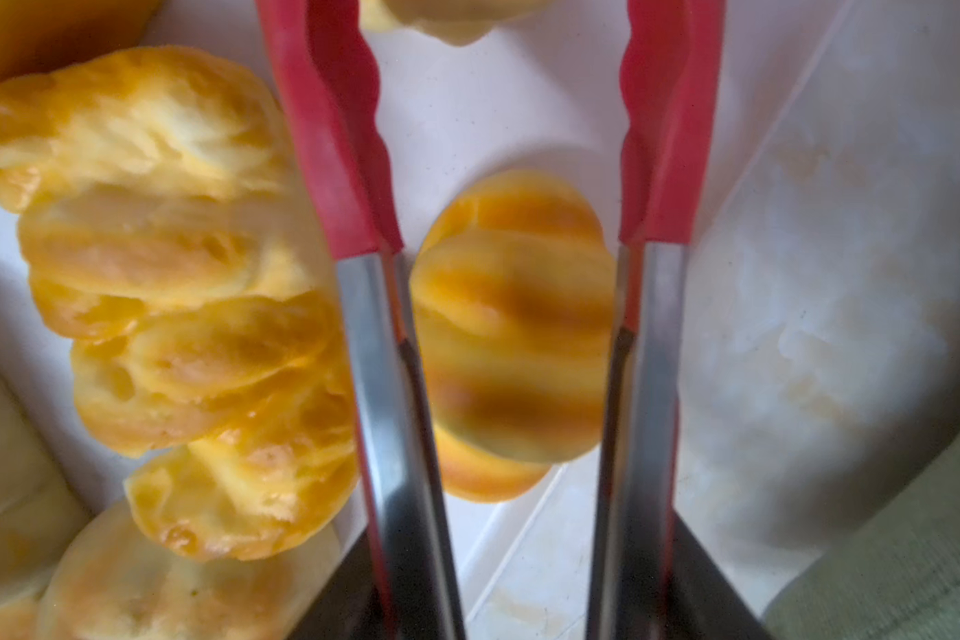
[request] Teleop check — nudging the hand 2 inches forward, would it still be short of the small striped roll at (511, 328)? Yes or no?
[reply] No
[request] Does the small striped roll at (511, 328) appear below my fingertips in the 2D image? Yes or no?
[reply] No
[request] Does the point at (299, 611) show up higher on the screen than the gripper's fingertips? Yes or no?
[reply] No
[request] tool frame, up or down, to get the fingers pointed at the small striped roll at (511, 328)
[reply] Up
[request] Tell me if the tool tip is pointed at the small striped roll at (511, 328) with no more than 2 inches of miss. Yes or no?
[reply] Yes
